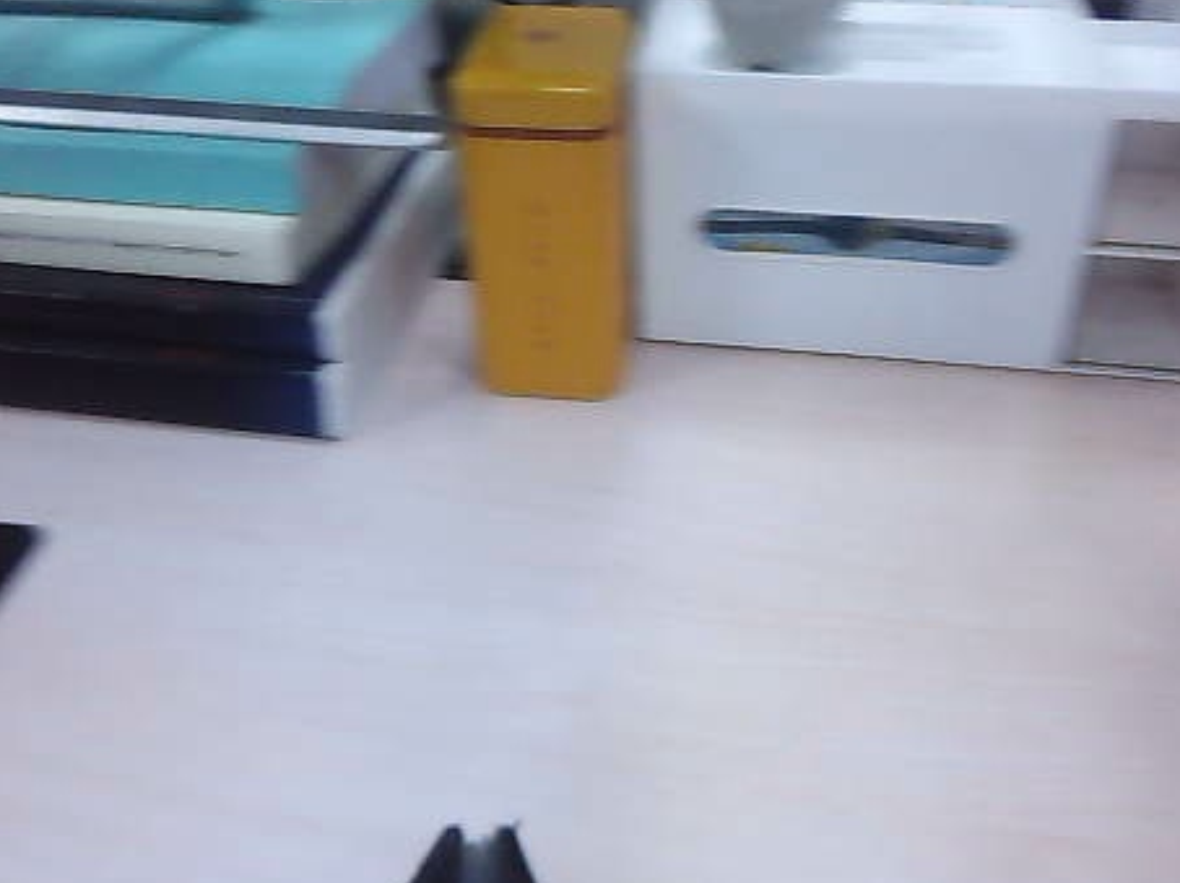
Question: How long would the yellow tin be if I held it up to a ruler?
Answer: My estimate is 152 millimeters.

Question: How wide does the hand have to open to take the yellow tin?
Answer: That'd be about 61 millimeters.

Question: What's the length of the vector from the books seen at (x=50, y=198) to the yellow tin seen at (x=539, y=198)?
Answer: Roughly 204 millimeters.

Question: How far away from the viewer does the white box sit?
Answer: Close to 443 millimeters.

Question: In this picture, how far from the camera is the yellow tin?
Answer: I'd estimate 429 millimeters.

